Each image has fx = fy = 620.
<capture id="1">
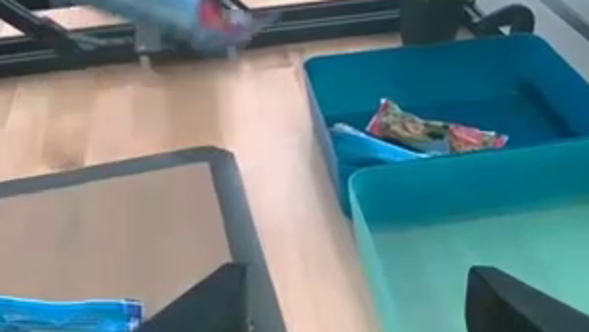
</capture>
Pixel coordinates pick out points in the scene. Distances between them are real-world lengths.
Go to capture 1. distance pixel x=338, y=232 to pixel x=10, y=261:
10.9 inches
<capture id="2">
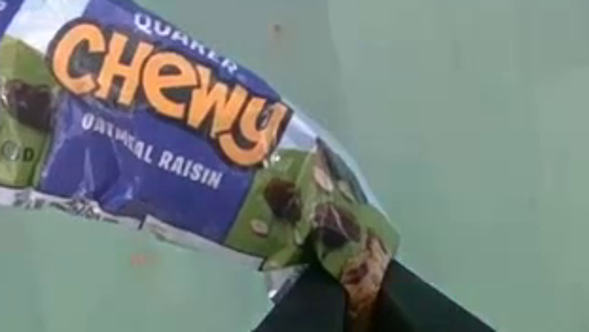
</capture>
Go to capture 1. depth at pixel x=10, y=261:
20.1 inches
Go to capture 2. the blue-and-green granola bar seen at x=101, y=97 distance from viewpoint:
3.6 inches
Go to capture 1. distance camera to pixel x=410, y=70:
25.1 inches
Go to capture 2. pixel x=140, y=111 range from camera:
3.5 inches
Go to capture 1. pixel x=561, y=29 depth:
101.4 inches
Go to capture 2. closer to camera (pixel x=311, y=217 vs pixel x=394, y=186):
pixel x=311, y=217
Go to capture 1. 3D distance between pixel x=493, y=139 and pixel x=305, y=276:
8.8 inches
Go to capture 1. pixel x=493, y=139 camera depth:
22.3 inches
